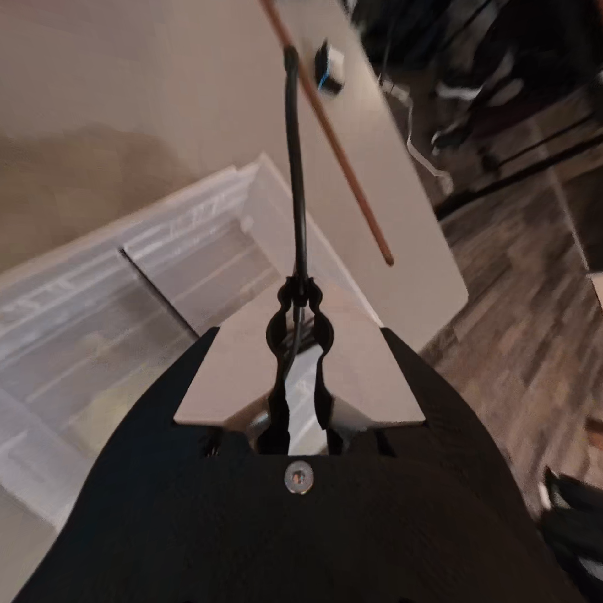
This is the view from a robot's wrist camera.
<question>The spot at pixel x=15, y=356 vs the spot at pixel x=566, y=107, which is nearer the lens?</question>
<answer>the spot at pixel x=15, y=356</answer>
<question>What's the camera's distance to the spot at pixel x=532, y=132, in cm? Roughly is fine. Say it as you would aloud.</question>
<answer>two hundred fifty-seven centimetres</answer>
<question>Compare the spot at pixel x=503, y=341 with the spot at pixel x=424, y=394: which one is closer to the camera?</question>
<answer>the spot at pixel x=424, y=394</answer>
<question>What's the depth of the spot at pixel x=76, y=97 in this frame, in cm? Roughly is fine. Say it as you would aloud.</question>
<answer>twenty-five centimetres</answer>
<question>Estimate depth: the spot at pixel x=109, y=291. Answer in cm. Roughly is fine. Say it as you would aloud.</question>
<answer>twenty-four centimetres</answer>
